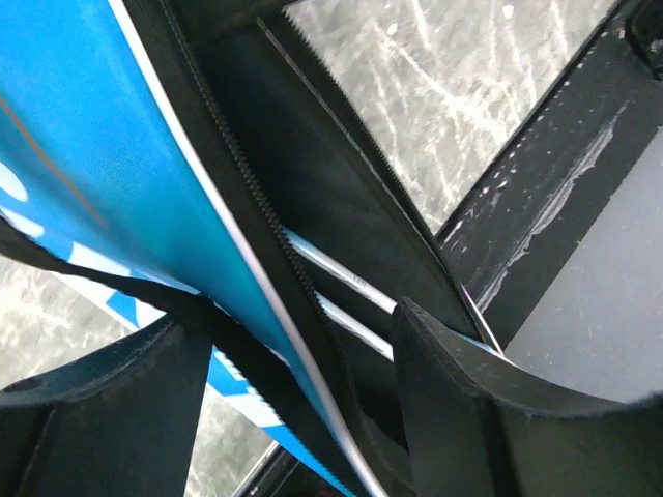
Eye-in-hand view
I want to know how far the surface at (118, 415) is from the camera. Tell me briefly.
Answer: The surface at (118, 415) appears at a camera distance of 7.8cm.
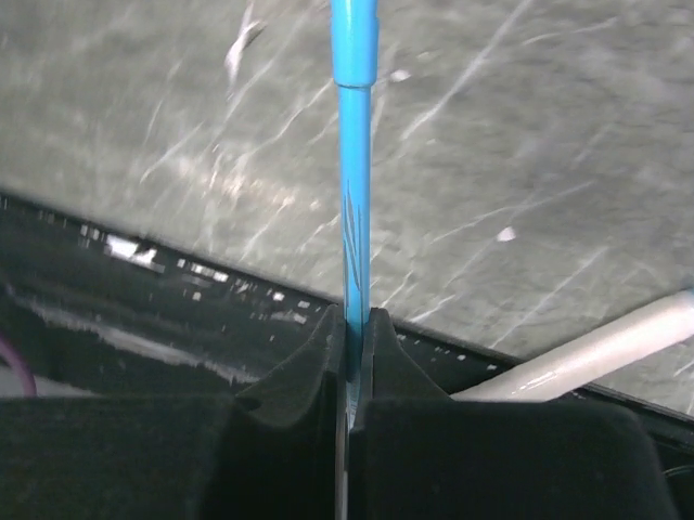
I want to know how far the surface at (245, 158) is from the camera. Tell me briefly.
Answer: The surface at (245, 158) appears at a camera distance of 27.1cm.
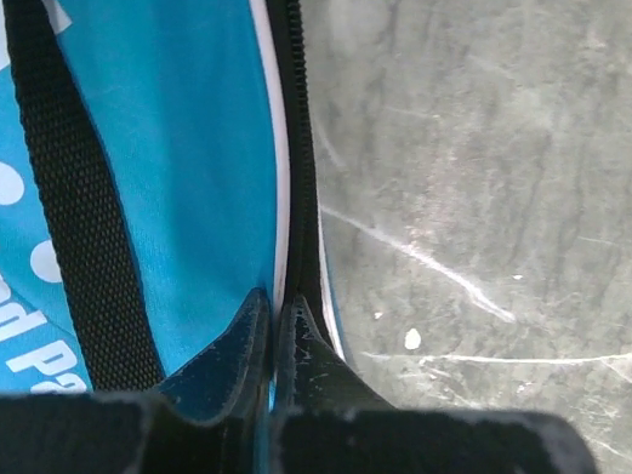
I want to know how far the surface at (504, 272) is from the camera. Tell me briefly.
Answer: The surface at (504, 272) appears at a camera distance of 16.1cm.
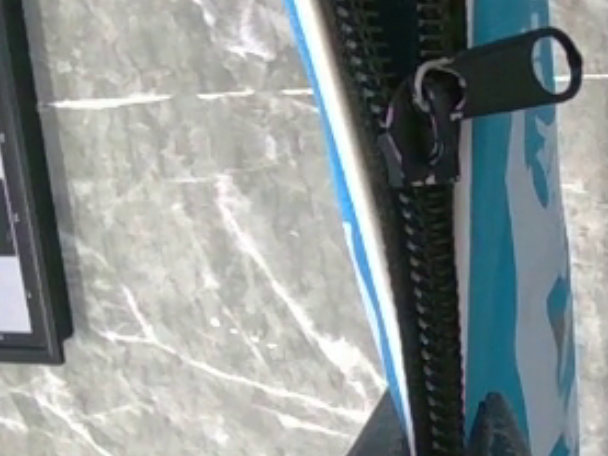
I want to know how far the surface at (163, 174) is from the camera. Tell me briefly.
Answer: The surface at (163, 174) appears at a camera distance of 44.3cm.
